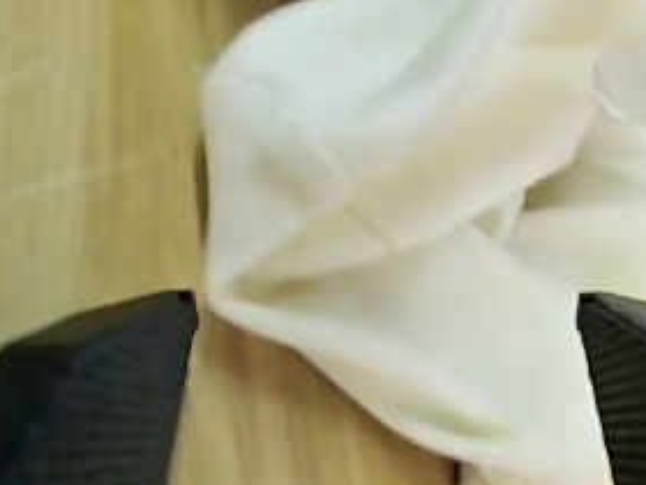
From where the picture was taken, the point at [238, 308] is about 12 centimetres away.
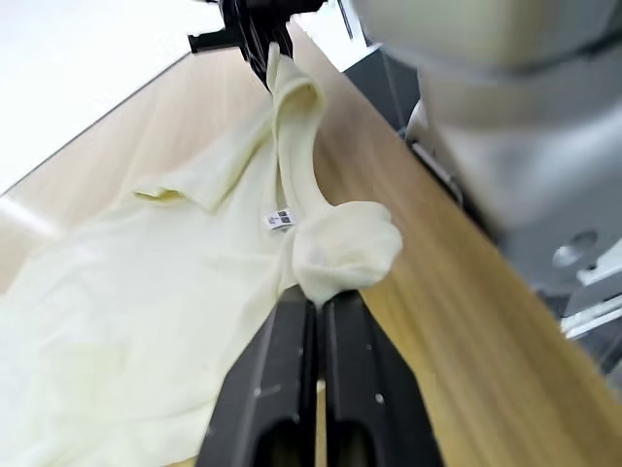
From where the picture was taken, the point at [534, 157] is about 12 centimetres away.
